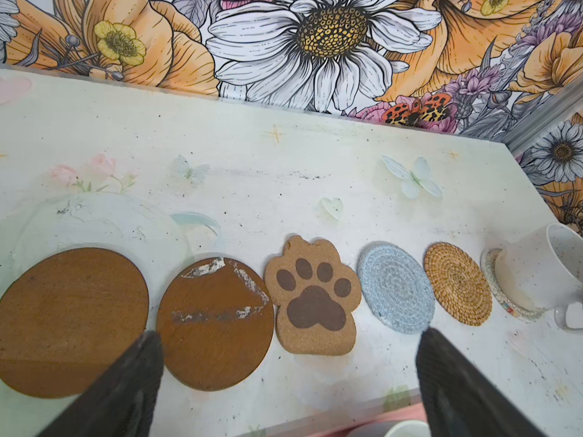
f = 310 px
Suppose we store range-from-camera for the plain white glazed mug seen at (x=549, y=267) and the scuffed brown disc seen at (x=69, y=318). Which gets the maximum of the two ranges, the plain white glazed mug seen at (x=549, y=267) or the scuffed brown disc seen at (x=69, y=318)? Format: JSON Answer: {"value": "the plain white glazed mug"}
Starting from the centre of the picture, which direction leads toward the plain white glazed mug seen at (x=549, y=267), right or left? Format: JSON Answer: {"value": "right"}
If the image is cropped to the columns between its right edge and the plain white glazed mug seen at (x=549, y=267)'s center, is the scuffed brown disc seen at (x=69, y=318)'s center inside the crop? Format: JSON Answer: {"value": "no"}
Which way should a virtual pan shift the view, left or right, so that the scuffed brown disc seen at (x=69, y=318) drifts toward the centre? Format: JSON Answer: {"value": "left"}
